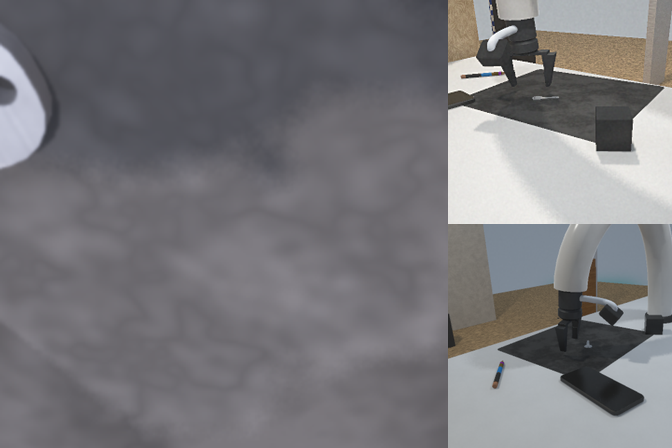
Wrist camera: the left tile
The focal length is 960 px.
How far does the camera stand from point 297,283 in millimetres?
127

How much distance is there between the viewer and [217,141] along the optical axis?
0.113m

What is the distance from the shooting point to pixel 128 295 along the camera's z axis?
5.16 inches

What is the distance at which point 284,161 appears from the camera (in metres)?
0.114

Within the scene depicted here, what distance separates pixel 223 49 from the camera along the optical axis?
0.105m

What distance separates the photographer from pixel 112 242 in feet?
0.410

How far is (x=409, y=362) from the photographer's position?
0.135 metres

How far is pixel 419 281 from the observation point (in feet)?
0.409
